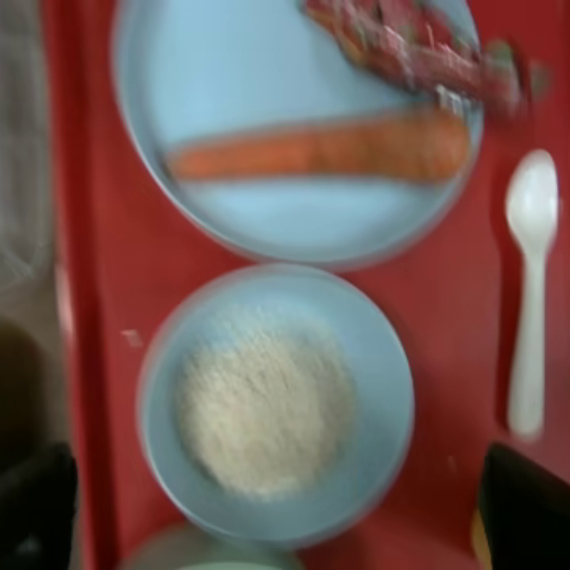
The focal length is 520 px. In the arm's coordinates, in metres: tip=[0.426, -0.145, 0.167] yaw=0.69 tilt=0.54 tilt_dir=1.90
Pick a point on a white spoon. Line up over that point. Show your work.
White spoon: at (532, 192)
Going straight down, the gripper lands at: (211, 368)
Error right in the image ≈ 0.175 m
Error up in the image ≈ 0.096 m
Image right, in the arm's axes = (cos(yaw), sin(yaw)) = (cos(0.69), sin(0.69)) = (0.771, 0.637)
Image up, in the arm's axes = (-sin(yaw), cos(yaw)) = (-0.637, 0.771)
Move = error right × image right + error up × image up = 0.175 × (0.771, 0.637) + 0.096 × (-0.637, 0.771) = (0.074, 0.185) m
New position = tip + move = (0.426, -0.145) + (0.074, 0.185) = (0.500, 0.040) m
Length of the move = √(0.074² + 0.185²) = 0.199 m
Lined up before moving (within 0.02 m)? 0.199 ≥ 0.02, so no
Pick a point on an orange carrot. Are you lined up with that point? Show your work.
Orange carrot: at (406, 144)
Going straight down, the gripper lands at: (211, 368)
Error right in the image ≈ 0.086 m
Error up in the image ≈ 0.107 m
Image right, in the arm's axes = (cos(yaw), sin(yaw)) = (cos(0.69), sin(0.69)) = (0.771, 0.637)
Image up, in the arm's axes = (-sin(yaw), cos(yaw)) = (-0.637, 0.771)
Move = error right × image right + error up × image up = 0.086 × (0.771, 0.637) + 0.107 × (-0.637, 0.771) = (-0.002, 0.137) m
New position = tip + move = (0.426, -0.145) + (-0.002, 0.137) = (0.424, -0.008) m
Length of the move = √((-0.002)² + 0.137²) = 0.137 m
Lined up (within 0.02 m)? 0.137 ≥ 0.02, so no
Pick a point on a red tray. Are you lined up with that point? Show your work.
Red tray: at (140, 260)
Going straight down, the gripper lands at: (211, 368)
Error right in the image ≈ -0.036 m
Error up in the image ≈ 0.053 m
Image right, in the arm's axes = (cos(yaw), sin(yaw)) = (cos(0.69), sin(0.69)) = (0.771, 0.637)
Image up, in the arm's axes = (-sin(yaw), cos(yaw)) = (-0.637, 0.771)
Move = error right × image right + error up × image up = -0.036 × (0.771, 0.637) + 0.053 × (-0.637, 0.771) = (-0.062, 0.018) m
New position = tip + move = (0.426, -0.145) + (-0.062, 0.018) = (0.364, -0.127) m
Length of the move = √((-0.062)² + 0.018²) = 0.065 m
Lined up (within 0.02 m)? 0.065 ≥ 0.02, so no
